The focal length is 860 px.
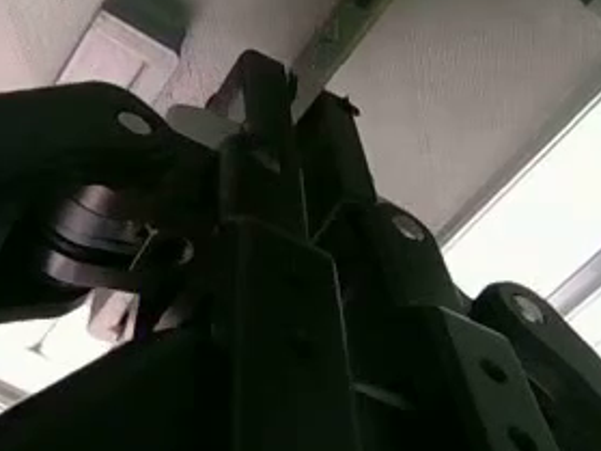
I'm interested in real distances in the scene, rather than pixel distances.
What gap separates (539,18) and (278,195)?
0.082 m

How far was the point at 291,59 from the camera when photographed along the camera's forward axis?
172 millimetres

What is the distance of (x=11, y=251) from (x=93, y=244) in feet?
0.035

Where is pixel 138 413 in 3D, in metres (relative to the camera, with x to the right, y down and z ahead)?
(-0.015, 0.017, 0.078)

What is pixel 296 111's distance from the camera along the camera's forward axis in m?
0.156

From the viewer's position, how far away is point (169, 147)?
4.58 inches

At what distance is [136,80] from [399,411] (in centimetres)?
9.0

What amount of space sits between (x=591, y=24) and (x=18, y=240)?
0.120 meters

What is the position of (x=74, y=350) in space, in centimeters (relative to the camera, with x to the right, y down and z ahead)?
(-6.0, 3.3, 22.6)

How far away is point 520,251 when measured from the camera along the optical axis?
0.211 m

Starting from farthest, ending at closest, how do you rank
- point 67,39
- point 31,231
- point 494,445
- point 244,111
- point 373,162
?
point 373,162 → point 67,39 → point 244,111 → point 31,231 → point 494,445

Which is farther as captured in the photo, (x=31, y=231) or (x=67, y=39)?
(x=67, y=39)

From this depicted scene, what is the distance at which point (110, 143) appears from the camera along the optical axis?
0.107 meters

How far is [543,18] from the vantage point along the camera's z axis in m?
0.169

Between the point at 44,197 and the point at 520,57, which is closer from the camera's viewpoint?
the point at 44,197

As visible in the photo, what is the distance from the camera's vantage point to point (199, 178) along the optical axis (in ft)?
0.386

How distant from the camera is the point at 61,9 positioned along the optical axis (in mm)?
162

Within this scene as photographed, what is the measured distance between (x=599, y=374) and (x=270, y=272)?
0.171 feet

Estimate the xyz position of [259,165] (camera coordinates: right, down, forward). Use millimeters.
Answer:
(-6, -9, 120)

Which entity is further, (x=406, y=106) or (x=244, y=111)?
(x=406, y=106)

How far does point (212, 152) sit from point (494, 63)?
7.6 cm

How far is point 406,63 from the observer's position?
0.173 metres

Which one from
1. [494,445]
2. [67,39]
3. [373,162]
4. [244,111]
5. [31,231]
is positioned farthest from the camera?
[373,162]
